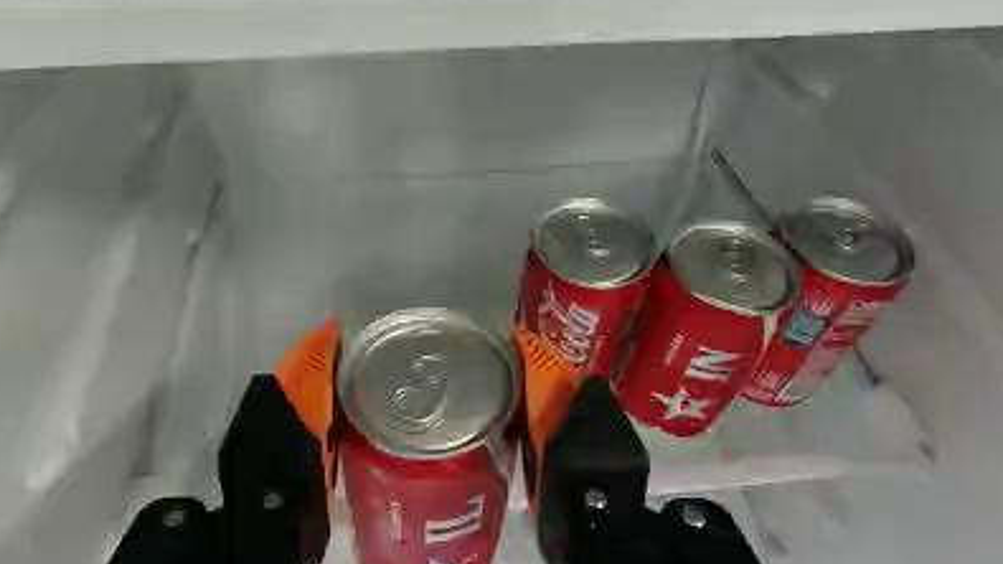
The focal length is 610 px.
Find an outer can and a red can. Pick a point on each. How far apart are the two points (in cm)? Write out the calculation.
Outer can: at (831, 303), depth: about 25.7 cm
Red can: at (430, 496), depth: about 16.4 cm
Offset in the image plane: about 17.7 cm
Depth offset = 25.7 - 16.4 = 9.3 cm
Total distance = sqrt(offset in the image plane^2 + depth offset^2) = sqrt(17.7^2 + 9.3^2) = 20.0 cm
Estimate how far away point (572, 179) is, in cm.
48.4
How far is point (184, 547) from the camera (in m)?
0.117
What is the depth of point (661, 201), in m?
0.499
